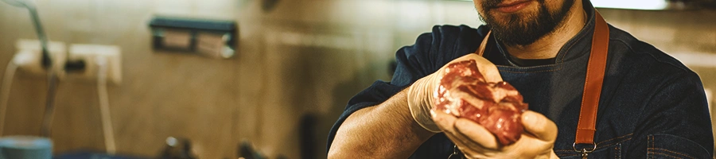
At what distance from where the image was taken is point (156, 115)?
2.17m

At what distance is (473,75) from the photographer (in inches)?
35.4

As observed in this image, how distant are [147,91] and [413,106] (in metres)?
1.32

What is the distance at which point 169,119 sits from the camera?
216 cm

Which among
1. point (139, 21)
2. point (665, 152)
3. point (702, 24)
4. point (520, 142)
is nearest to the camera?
point (520, 142)

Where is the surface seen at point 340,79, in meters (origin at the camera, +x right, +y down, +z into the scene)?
(-0.05, 0.00, 1.97)

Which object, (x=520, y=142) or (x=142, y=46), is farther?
(x=142, y=46)

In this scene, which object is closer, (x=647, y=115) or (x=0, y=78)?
(x=647, y=115)

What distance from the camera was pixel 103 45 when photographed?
7.08 feet

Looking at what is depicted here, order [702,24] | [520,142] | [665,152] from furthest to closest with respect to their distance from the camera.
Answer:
[702,24] → [665,152] → [520,142]

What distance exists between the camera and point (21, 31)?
7.22ft

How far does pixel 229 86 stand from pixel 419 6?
59cm

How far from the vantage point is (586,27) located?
3.91 ft

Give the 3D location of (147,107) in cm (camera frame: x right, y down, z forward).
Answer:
(-61, 8, 217)

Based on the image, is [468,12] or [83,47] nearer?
[468,12]

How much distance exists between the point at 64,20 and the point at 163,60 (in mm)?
334

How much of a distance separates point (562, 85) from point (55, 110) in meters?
1.63

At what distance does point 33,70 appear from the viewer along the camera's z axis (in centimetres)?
220

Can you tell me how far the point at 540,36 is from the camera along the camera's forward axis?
1.16 meters

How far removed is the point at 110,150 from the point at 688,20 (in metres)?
1.63

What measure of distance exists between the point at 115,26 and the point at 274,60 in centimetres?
49

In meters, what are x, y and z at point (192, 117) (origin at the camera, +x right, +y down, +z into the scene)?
(-0.47, 0.11, 2.13)

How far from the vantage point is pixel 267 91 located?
6.75 ft
